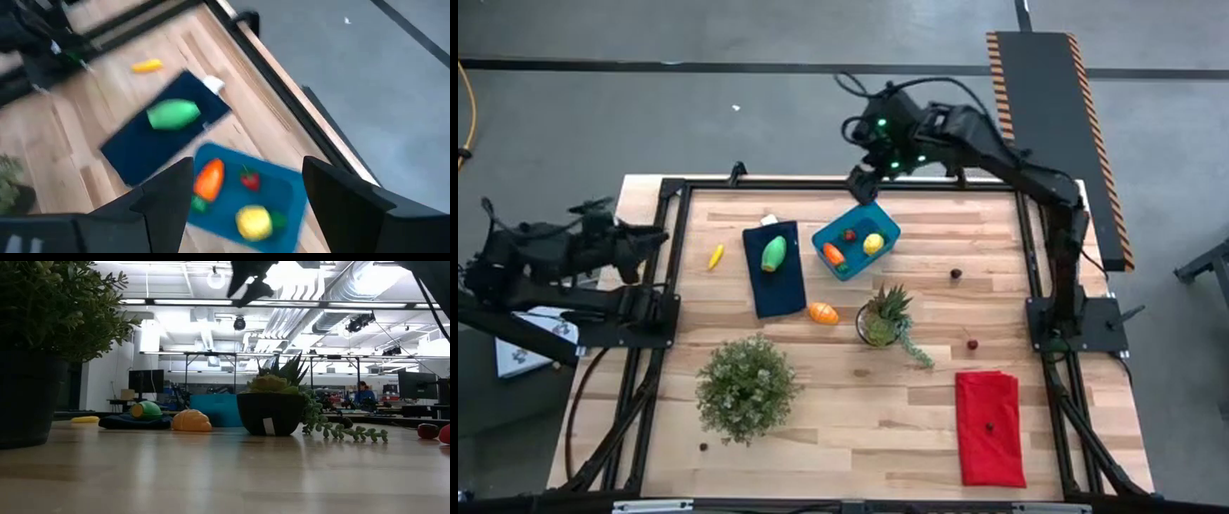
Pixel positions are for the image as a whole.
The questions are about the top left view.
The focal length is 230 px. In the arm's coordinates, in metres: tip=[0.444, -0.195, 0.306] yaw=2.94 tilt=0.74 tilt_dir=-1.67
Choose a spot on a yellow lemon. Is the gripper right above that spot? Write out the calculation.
Yellow lemon: at (254, 221)
Where the gripper would land: (250, 202)
Error right in the image: about 0.005 m
Error up in the image: about -0.031 m
Image right, in the arm's axes = (cos(yaw), sin(yaw)) = (cos(2.94), sin(2.94)) = (-0.980, 0.200)
Image up, in the arm's axes = (-sin(yaw), cos(yaw)) = (-0.200, -0.980)
Move = error right * image right + error up * image up = 0.005 * (-0.980, 0.200) + (-0.031) * (-0.200, -0.980) = (0.001, 0.031) m
Target = tip + move = (0.444, -0.195) + (0.001, 0.031) = (0.445, -0.164) m
Distance to move = sqrt(0.001^2 + 0.031^2) = 0.031 m
Lined up (within 0.02 m)? 0.031 >= 0.02, so no
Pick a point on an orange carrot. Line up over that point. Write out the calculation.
Orange carrot: at (208, 178)
Where the gripper would land: (250, 202)
Error right in the image: about -0.069 m
Error up in the image: about 0.035 m
Image right, in the arm's axes = (cos(yaw), sin(yaw)) = (cos(2.94), sin(2.94)) = (-0.980, 0.200)
Image up, in the arm's axes = (-sin(yaw), cos(yaw)) = (-0.200, -0.980)
Move = error right * image right + error up * image up = -0.069 * (-0.980, 0.200) + 0.035 * (-0.200, -0.980) = (0.061, -0.048) m
Target = tip + move = (0.444, -0.195) + (0.061, -0.048) = (0.505, -0.243) m
Distance to move = sqrt(0.061^2 + (-0.048)^2) = 0.078 m
Lined up to begin with (within 0.02 m)? 0.078 >= 0.02, so no
